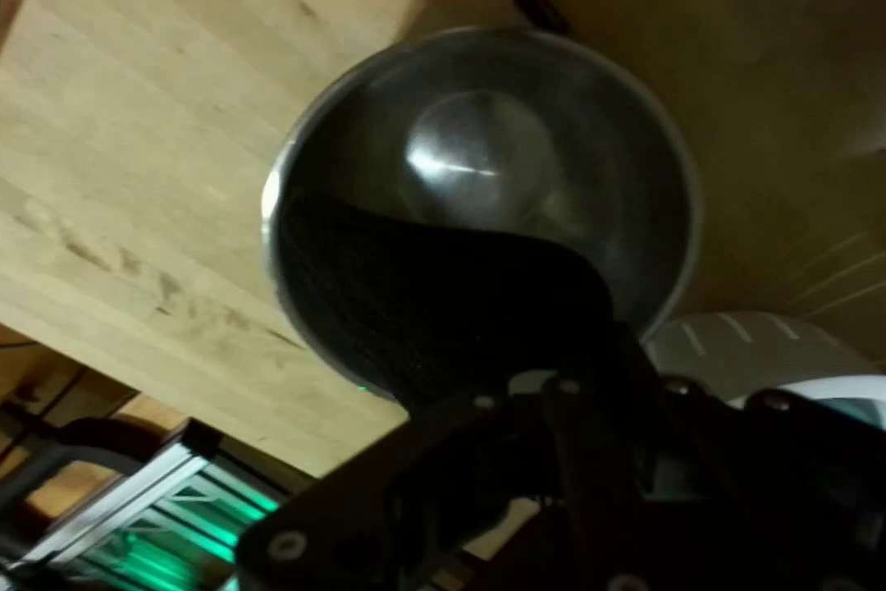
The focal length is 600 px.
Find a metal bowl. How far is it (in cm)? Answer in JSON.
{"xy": [487, 130], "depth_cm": 37.7}
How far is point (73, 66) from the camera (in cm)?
34.8
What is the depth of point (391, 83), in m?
0.330
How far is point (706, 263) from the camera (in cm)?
44.1
